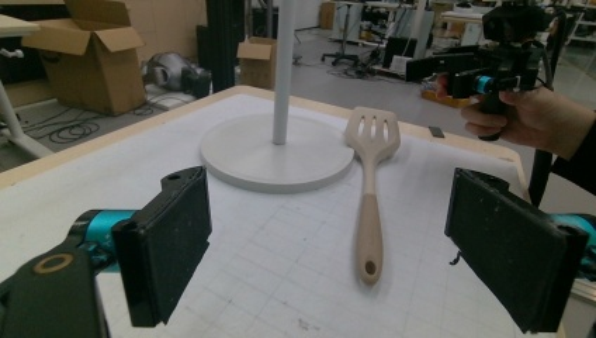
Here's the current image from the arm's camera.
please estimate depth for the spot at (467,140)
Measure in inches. approx. 21.2 in
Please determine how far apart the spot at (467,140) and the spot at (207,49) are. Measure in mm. approx. 2906 mm
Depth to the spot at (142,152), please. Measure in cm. approx. 39.8 cm
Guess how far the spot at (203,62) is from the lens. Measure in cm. approx. 306.2 cm
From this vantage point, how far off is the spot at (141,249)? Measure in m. approx. 0.063 m
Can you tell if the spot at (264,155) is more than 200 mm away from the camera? yes
